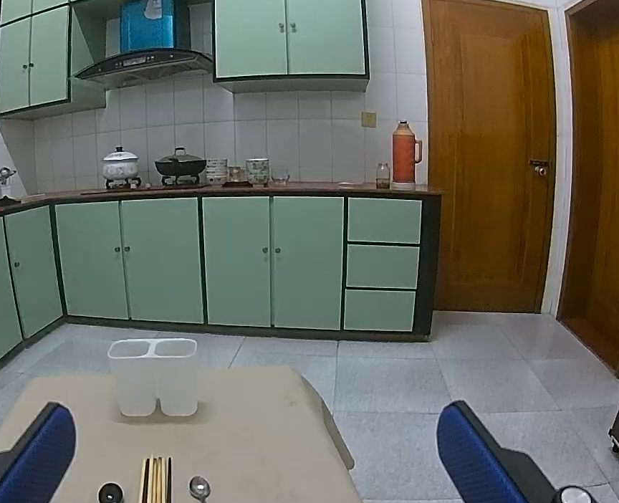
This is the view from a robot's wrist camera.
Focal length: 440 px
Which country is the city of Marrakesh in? Morocco
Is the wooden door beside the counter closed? Yes, it's closed.
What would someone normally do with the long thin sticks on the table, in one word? Eat
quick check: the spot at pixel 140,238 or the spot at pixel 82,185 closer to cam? The spot at pixel 140,238
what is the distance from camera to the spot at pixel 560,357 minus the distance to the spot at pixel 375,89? About -1.5 feet
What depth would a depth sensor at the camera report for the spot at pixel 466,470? About 0.4 feet
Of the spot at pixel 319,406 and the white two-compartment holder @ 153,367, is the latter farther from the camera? No
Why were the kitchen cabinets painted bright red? The kitchen cabinets are actually pale green, not red.
